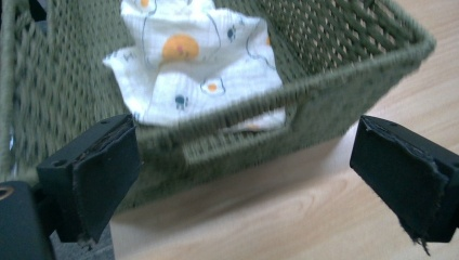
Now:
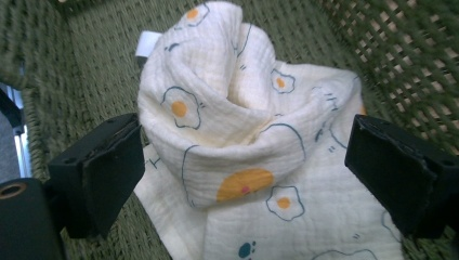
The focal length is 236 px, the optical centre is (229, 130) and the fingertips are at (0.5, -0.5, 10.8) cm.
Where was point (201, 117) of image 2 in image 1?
[157, 3]
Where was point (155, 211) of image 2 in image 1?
[123, 83]
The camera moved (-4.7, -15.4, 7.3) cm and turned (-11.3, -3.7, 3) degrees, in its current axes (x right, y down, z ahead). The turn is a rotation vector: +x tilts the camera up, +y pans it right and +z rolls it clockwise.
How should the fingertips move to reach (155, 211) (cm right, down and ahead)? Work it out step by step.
Match in image 1: (123, 83)
Lens distortion: small
Without the rotation = (123, 83) rotated by (11.3, 3.7, -3) degrees = (132, 40)
Parallax in y = 40 - 211 = -171 px
Pixels from centre = 40 - 130 = -90 px
Depth = (focal length * move down - pixels from centre * move ahead) / parallax = (236 * (-15.4) - (-90) * 7.3) / (-171) = (-3634.4 - (-657)) / (-171) = -2977.4 / (-171) = 17.4 cm
Right of the camera = (x - centre x) * depth / focal length = (155 - 229) * 17.4 / 236 = -5.5 cm
Down from the camera = (y - centre y) * depth / focal length = (211 - 130) * 17.4 / 236 = 6.0 cm
Offset = (right, down, depth) - fingertips = (-5.5, 6.0, 17.4) - (0.5, -0.5, 10.8) = (-6.0, 6.5, 6.6) cm
Would closing now pinch that exact spot? no
